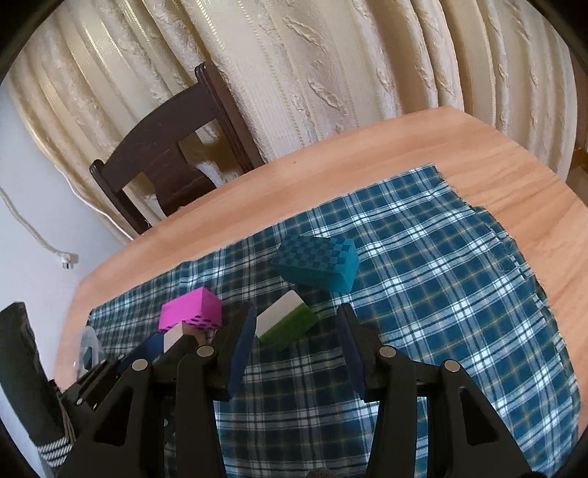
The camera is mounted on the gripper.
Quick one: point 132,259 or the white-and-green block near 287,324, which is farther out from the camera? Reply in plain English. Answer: Of the white-and-green block near 287,324 and point 132,259, the one with the larger depth is point 132,259.
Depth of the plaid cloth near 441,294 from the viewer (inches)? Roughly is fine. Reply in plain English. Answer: The camera is separated from the plaid cloth near 441,294 by 5in.
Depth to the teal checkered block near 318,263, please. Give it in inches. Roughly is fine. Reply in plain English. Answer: The depth of the teal checkered block near 318,263 is 6in.
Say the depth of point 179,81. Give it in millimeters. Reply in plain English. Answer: Seen from the camera, point 179,81 lies at a depth of 429mm.
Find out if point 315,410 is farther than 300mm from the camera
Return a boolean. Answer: False
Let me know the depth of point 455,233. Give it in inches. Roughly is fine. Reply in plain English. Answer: The camera is separated from point 455,233 by 6in.
